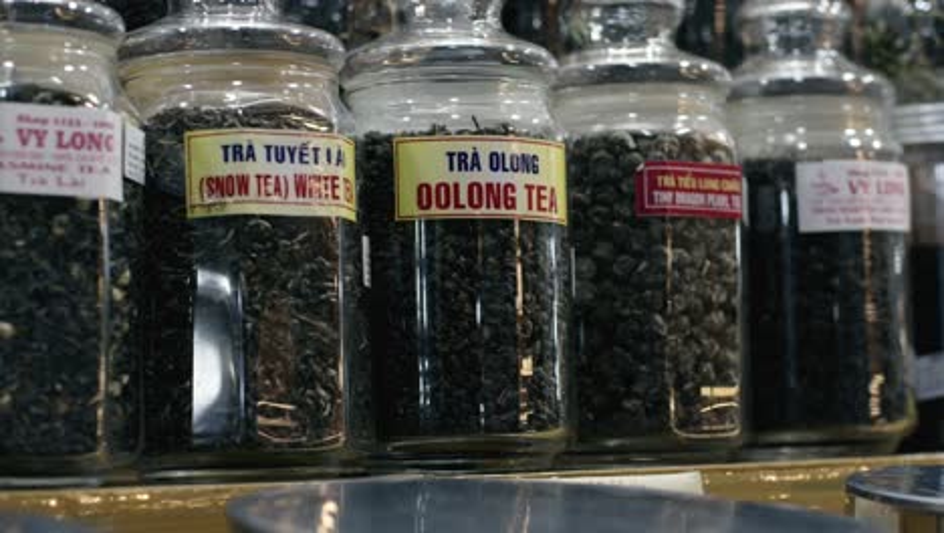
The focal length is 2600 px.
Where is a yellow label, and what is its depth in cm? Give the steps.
Location: (271, 174)
Endpoints: (188, 170), (354, 178)
Size in the image = √((354 − 188)² + (178 − 170)²) = 166 px
Actual size ≈ 9.0 cm
Distance = focal length × actual size ÷ size in the image = 2600 × 9.0 ÷ 166 = 141.0 cm
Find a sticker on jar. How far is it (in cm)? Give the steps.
Location: (481, 178)
Endpoints: (396, 176), (565, 182)
Size in the image = √((565 − 396)² + (182 − 176)²) = 169 px
Actual size ≈ 9.7 cm
Distance = focal length × actual size ÷ size in the image = 2600 × 9.7 ÷ 169 = 149.2 cm
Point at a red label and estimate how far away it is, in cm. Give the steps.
Location: (688, 190)
Endpoints: (636, 188), (743, 192)
Size in the image = √((743 − 636)² + (192 − 188)²) = 107 px
Actual size ≈ 6.6 cm
Distance = focal length × actual size ÷ size in the image = 2600 × 6.6 ÷ 107 = 160.4 cm
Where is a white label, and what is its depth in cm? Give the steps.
Location: (854, 196)
Endpoints: (797, 194), (910, 198)
Size in the image = √((910 − 797)² + (198 − 194)²) = 113 px
Actual size ≈ 7.3 cm
Distance = focal length × actual size ÷ size in the image = 2600 × 7.3 ÷ 113 = 168.0 cm
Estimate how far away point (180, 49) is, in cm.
145.7
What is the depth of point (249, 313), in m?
1.411
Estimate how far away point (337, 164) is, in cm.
144.9
